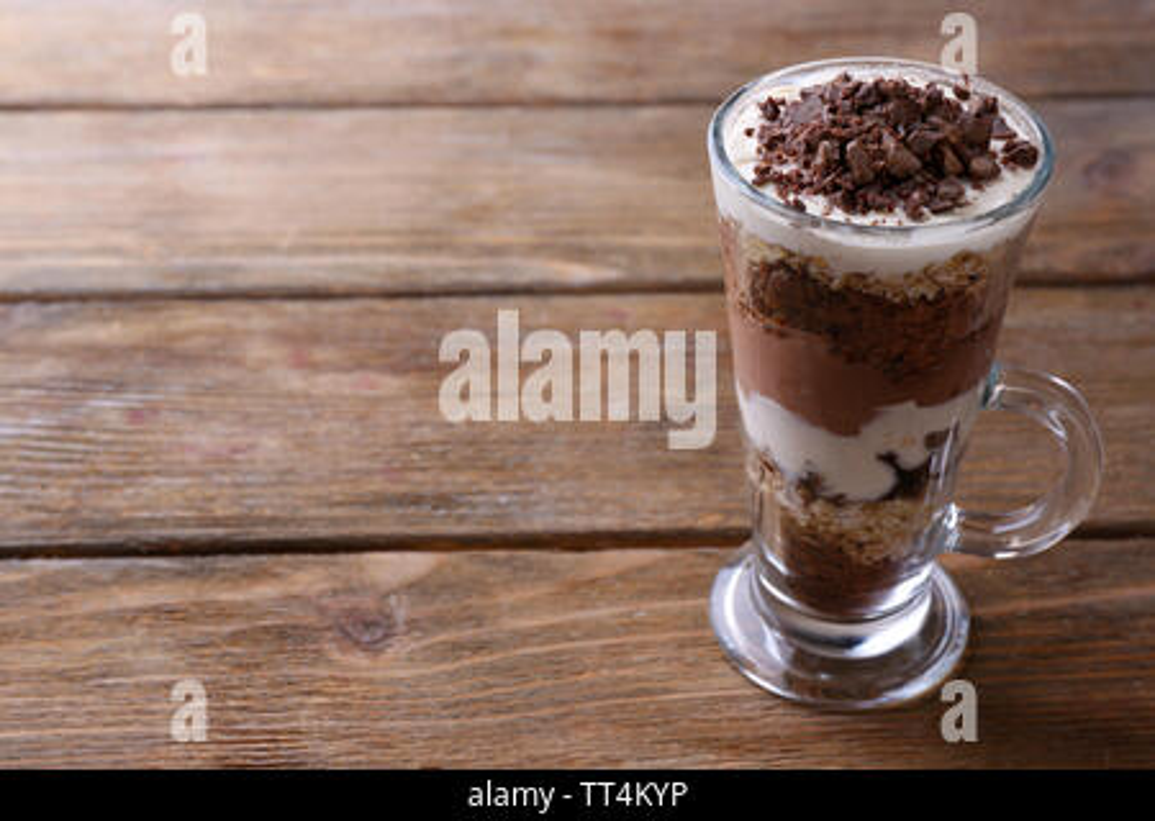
Judging by the image, how wide do you think the layered dessert at pixel (866, 309) is?
[1] 0.14 meters
[2] 0.01 meters
[3] 0.03 meters
[4] 0.06 meters
[4]
Looking at the picture, what's the actual width of the glass mug at pixel (873, 424)?
[1] 0.18 meters
[2] 0.08 meters
[3] 0.36 meters
[2]
The glass mug at pixel (873, 424) or the glass base at pixel (838, 645): which one's larger?
[1] the glass base
[2] the glass mug
[2]
Along the viewing direction, how far away is the layered dessert at pixel (866, 309)?
[1] 0.99 meters
[2] 0.47 meters
[2]
Could you estimate how far the glass base at pixel (838, 645) is from the camera?
[1] 0.79 meters
[2] 1.70 meters
[3] 0.54 meters
[4] 1.16 meters
[3]
How far off is the glass mug at pixel (873, 424) from whoever took this picture?
[1] 0.10 meters
[2] 0.05 meters
[3] 0.49 meters
[4] 0.22 meters
[3]
